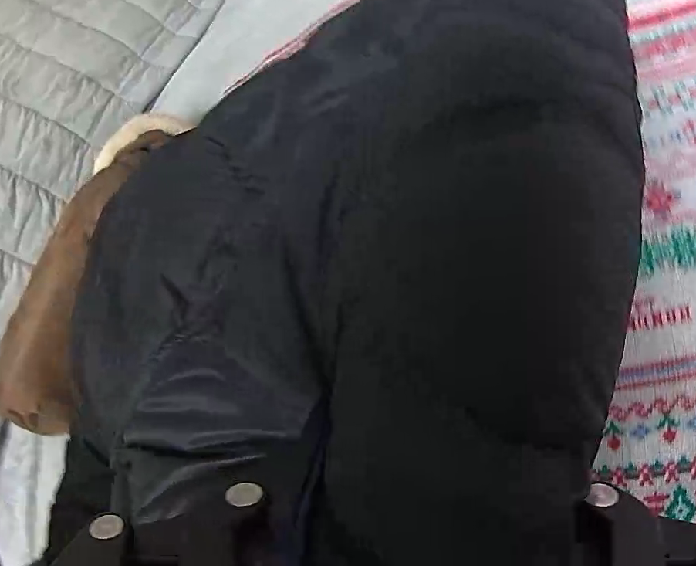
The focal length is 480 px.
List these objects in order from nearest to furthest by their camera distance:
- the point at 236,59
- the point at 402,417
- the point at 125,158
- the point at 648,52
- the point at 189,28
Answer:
the point at 402,417, the point at 648,52, the point at 125,158, the point at 236,59, the point at 189,28

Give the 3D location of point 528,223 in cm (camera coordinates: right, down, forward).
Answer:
(4.3, -1.4, 10.8)

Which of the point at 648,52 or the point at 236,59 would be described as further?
the point at 236,59

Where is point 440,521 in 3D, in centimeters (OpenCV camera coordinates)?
(1.6, 4.5, 8.0)

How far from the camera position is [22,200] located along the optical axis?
0.67m

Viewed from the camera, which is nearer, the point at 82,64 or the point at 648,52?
the point at 648,52

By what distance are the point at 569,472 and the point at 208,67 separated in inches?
34.67

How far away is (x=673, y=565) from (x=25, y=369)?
560 millimetres

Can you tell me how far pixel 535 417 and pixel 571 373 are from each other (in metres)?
0.01

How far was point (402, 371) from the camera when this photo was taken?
0.10 metres

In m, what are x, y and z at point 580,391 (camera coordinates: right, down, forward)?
(0.050, 0.024, 0.093)

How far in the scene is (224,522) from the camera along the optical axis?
7.1 centimetres

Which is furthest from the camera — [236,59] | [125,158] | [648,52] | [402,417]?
[236,59]

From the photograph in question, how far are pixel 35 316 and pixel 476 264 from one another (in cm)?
53.3

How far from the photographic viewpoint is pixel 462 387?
9.7cm

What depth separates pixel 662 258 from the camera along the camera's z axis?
6.12 inches

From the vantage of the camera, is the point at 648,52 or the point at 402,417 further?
the point at 648,52

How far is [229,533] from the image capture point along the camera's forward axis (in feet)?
0.22

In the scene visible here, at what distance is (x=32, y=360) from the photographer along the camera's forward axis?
1.409 ft

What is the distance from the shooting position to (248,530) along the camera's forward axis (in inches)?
2.88

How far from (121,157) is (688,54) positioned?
0.53 metres

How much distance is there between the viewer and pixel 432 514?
3.22 inches
